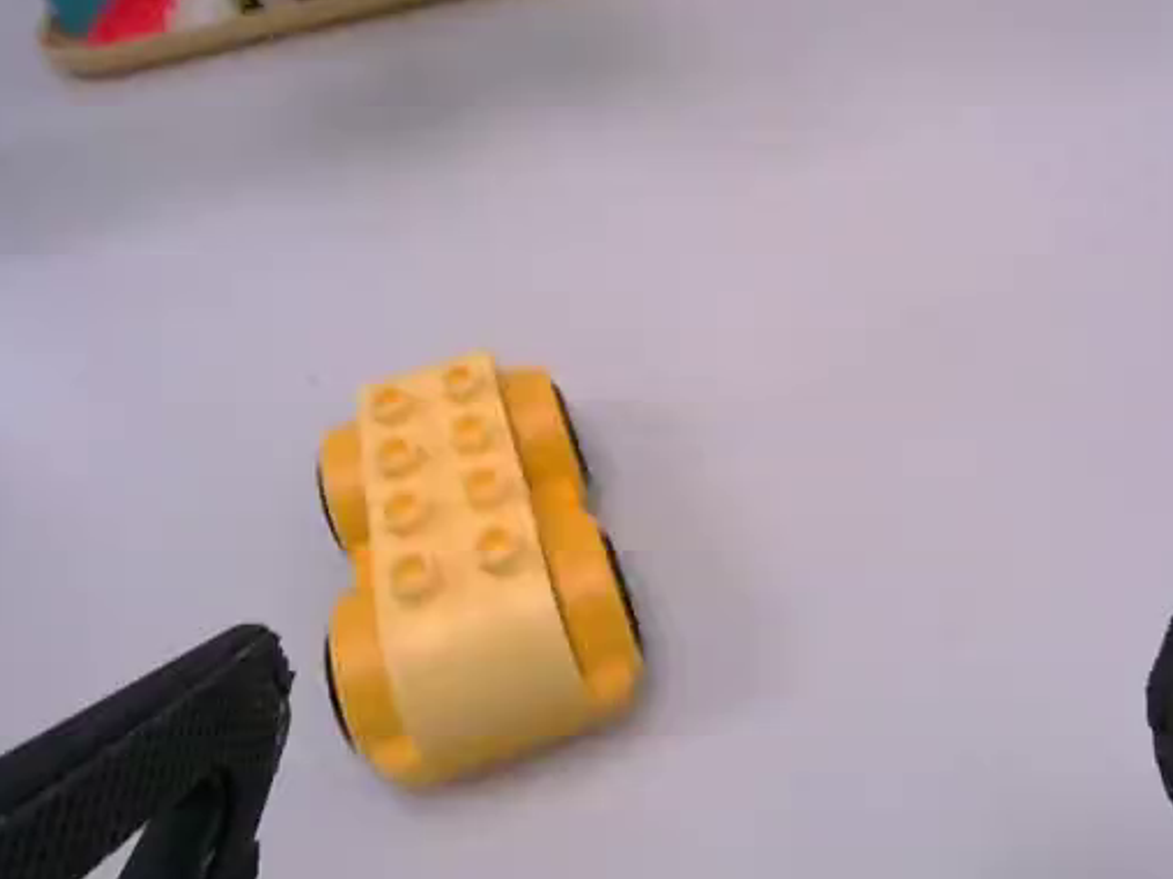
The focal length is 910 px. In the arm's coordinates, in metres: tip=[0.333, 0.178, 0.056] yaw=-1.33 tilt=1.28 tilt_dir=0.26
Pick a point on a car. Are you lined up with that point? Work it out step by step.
Car: at (475, 563)
Where the gripper would land if lowered vertically: below the image
Error right in the image ≈ -0.053 m
Error up in the image ≈ 0.054 m
Image right, in the arm's axes = (cos(yaw), sin(yaw)) = (cos(-1.33), sin(-1.33)) = (0.238, -0.971)
Image up, in the arm's axes = (-sin(yaw), cos(yaw)) = (0.971, 0.238)
Move = error right · image right + error up · image up = -0.053 · (0.238, -0.971) + 0.054 · (0.971, 0.238) = (0.040, 0.064) m
New position = tip + move = (0.333, 0.178) + (0.040, 0.064) = (0.373, 0.242) m
Length of the move = √(0.040² + 0.064²) = 0.075 m
Lined up (within 0.02 m)? 0.075 ≥ 0.02, so no
